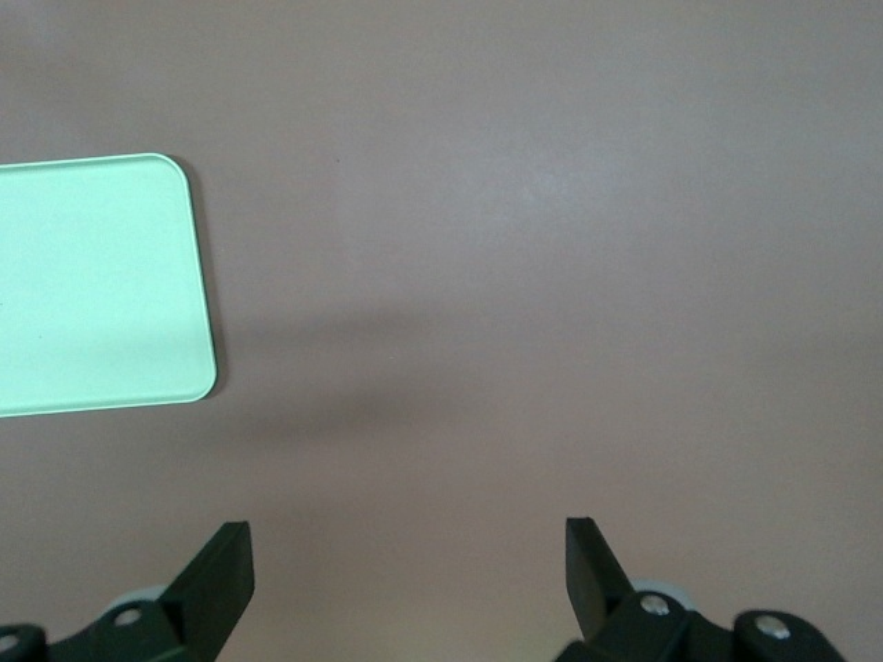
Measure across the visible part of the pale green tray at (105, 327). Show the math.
True size ≈ 26.7 cm
Opposite edges: (89, 159), (109, 407)
Size in pixels = √((109 - 89)² + (407 - 159)²) = 249 px
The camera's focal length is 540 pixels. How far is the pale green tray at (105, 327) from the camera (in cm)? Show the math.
Distance from the camera = focal length · true size / size in pixels = 540 · 26.7 / 249 = 57.9 cm
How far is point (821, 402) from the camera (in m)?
0.59
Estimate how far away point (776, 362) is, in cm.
58.7
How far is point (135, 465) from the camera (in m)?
0.61
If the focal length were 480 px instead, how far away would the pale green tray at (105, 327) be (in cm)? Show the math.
Distance from the camera = focal length · true size / size in pixels = 480 · 26.7 / 249 = 51.5 cm
